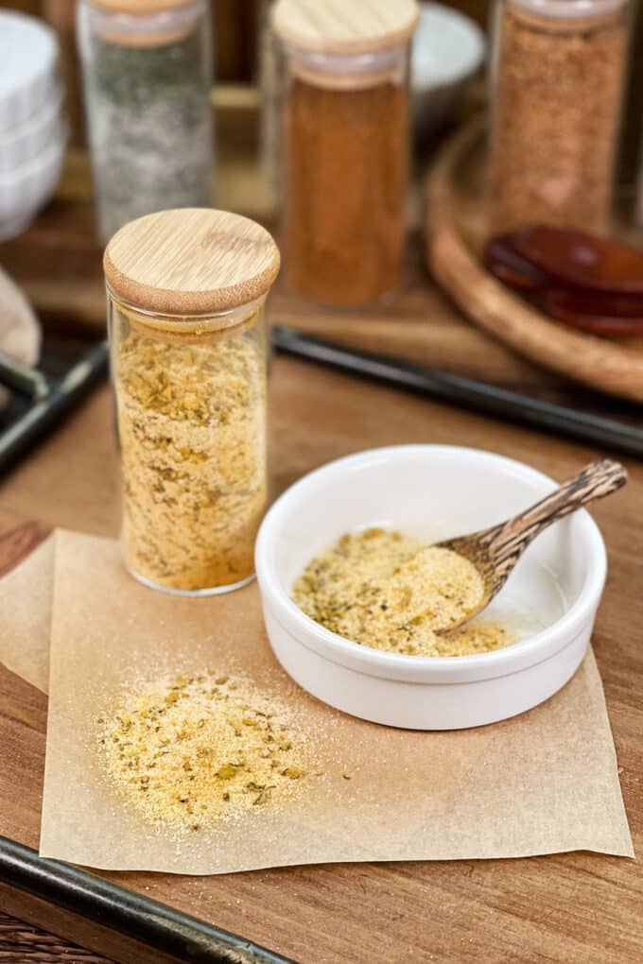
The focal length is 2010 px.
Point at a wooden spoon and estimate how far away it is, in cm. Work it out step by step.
Pixel: (528, 526)
Edges: (437, 630), (618, 463)
Size in the image = √((618 - 437)² + (630 - 463)²) = 246 px
True size ≈ 7.8 cm
Distance = focal length · true size / size in the image = 2010 · 7.8 / 246 = 63.7 cm
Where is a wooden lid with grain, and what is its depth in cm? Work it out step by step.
Pixel: (190, 261)
Edges: (103, 263), (279, 259)
Size in the image = √((279 - 103)² + (263 - 259)²) = 176 px
True size ≈ 5.3 cm
Distance = focal length · true size / size in the image = 2010 · 5.3 / 176 = 60.5 cm
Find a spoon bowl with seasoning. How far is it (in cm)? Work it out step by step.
Pixel: (424, 526)
Edges: (255, 556), (594, 616)
Size in the image = √((594 - 255)² + (616 - 556)²) = 344 px
True size ≈ 11.0 cm
Distance = focal length · true size / size in the image = 2010 · 11.0 / 344 = 64.3 cm
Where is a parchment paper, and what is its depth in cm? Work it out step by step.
Pixel: (339, 817)
Edges: (50, 691), (624, 821)
Size in the image = √((624 - 50)² + (821 - 691)²) = 589 px
True size ≈ 17.6 cm
Distance = focal length · true size / size in the image = 2010 · 17.6 / 589 = 60.1 cm
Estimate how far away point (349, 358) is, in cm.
77.5
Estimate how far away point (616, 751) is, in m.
0.61
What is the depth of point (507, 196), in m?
0.82
